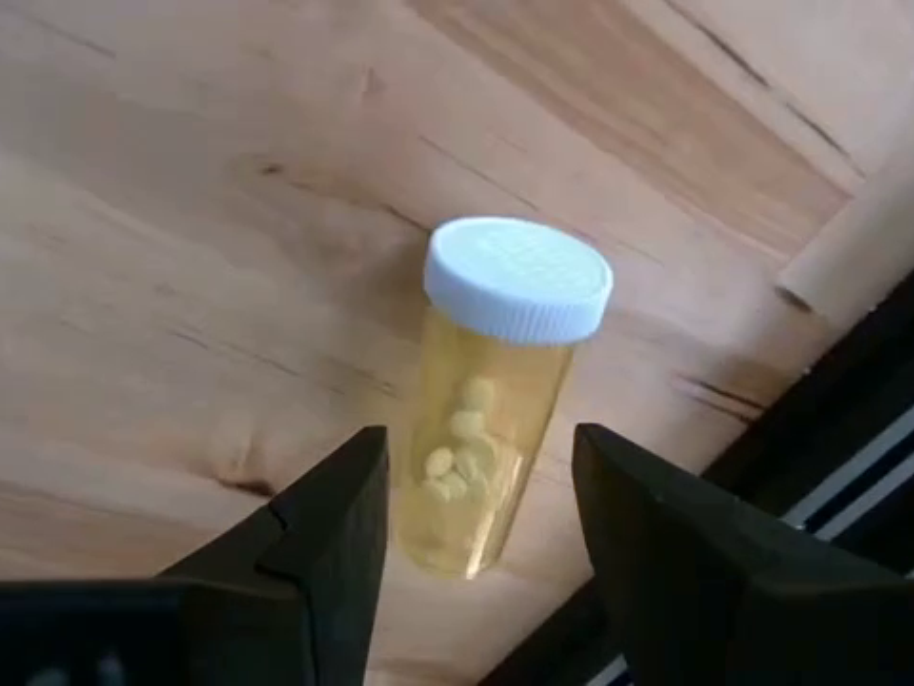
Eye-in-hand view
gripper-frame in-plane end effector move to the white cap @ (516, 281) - 0.2 centimetres to the right; 3.2 centimetres up
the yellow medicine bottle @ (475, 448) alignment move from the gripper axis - 0.3 centimetres to the left; 0.2 centimetres down
